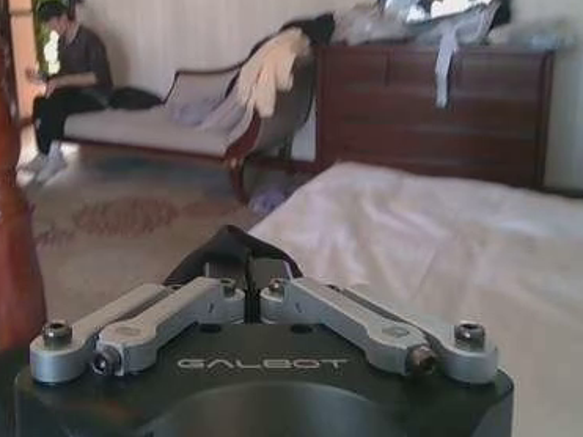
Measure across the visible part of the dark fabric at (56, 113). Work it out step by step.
Actual span ≈ 44.1 cm
Edge pixels: (35, 130), (87, 89)
Span in pixels = √((87 − 35)² + (130 − 89)²) = 66 px
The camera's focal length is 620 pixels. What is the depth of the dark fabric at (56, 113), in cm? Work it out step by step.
Depth = focal length × actual span / span in pixels = 620 × 44.1 / 66 = 414.3 cm
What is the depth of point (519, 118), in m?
2.945
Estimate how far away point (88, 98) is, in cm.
421.7
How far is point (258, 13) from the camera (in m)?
4.075
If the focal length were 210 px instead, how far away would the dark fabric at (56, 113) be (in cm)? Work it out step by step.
Depth = focal length × actual span / span in pixels = 210 × 44.1 / 66 = 140.3 cm
